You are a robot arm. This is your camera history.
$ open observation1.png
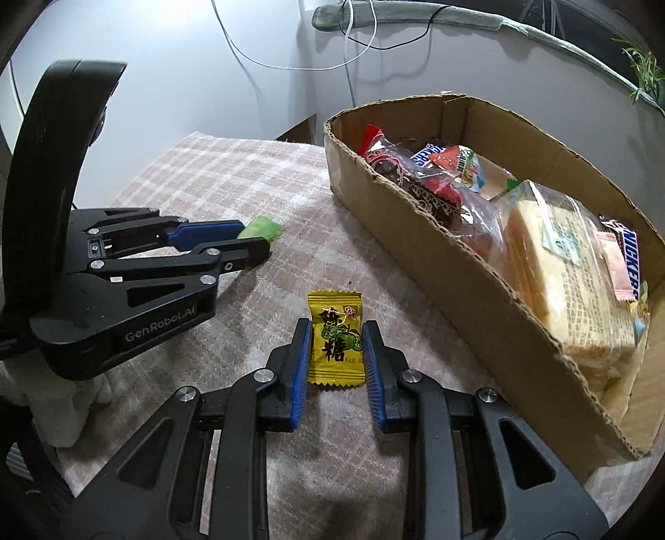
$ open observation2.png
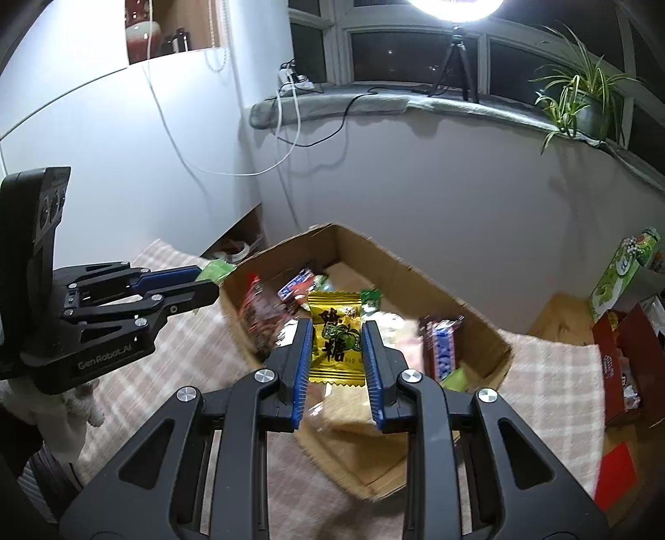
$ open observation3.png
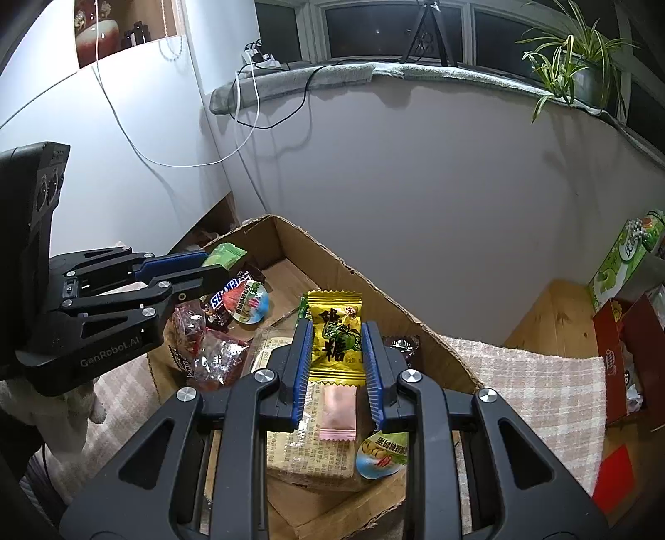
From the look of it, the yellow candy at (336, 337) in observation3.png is 117 millimeters from the camera.
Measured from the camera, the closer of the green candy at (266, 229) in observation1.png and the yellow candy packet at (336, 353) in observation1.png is the yellow candy packet.
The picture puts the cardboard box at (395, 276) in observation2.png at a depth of 267 millimeters.
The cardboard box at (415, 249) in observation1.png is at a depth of 110 millimeters.
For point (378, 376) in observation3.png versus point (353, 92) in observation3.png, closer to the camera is point (378, 376) in observation3.png.
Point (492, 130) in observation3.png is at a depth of 354 millimeters.
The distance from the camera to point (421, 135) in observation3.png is 423 millimeters.
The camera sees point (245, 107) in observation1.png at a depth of 436 millimeters.
